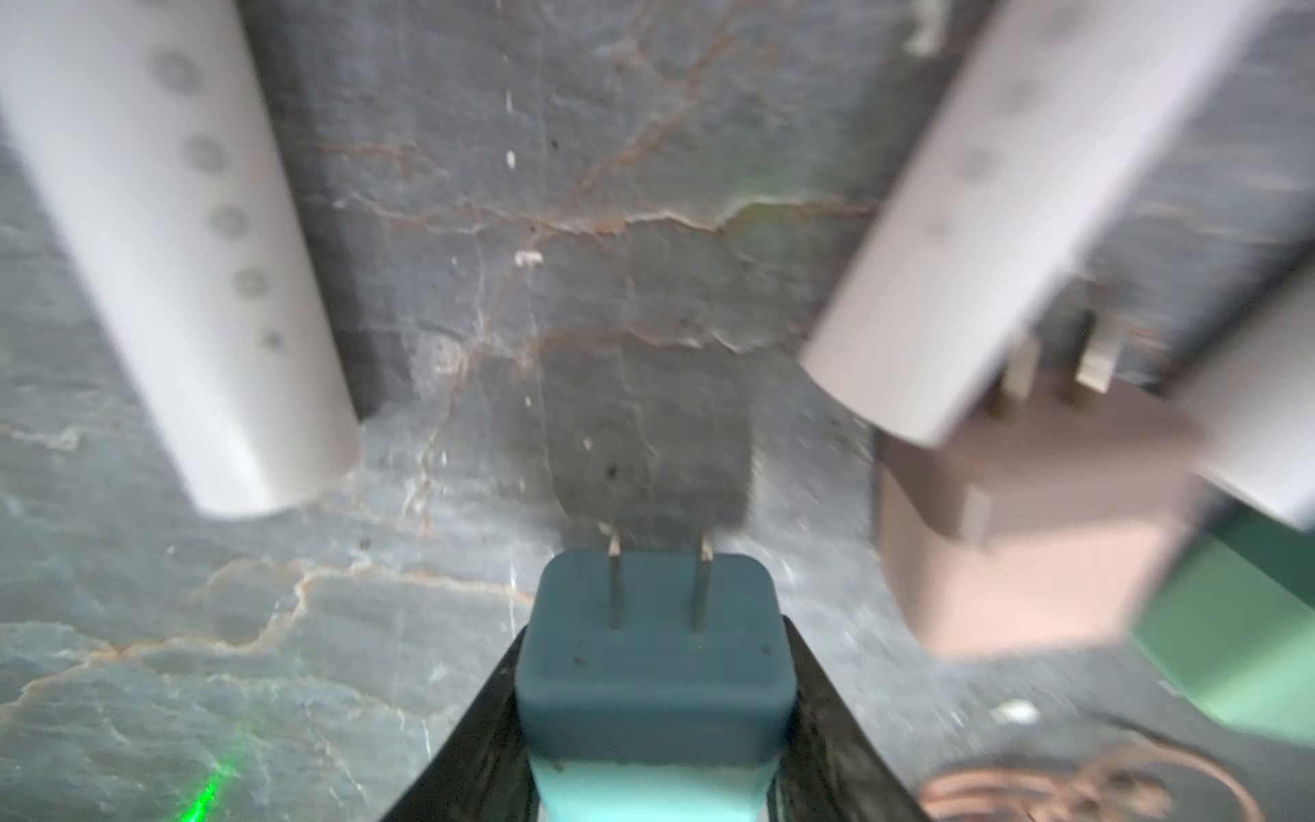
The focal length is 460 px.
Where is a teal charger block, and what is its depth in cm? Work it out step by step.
Pixel: (655, 706)
Opposite edges: (515, 686), (797, 686)
Apparent size = 797 − 515 = 282 px
Real size ≈ 4.3 cm
Depth = focal length × real size ÷ apparent size = 460 × 4.3 ÷ 282 = 7.0 cm
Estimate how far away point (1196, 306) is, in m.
0.09
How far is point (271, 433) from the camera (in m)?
0.07
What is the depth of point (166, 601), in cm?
11.4
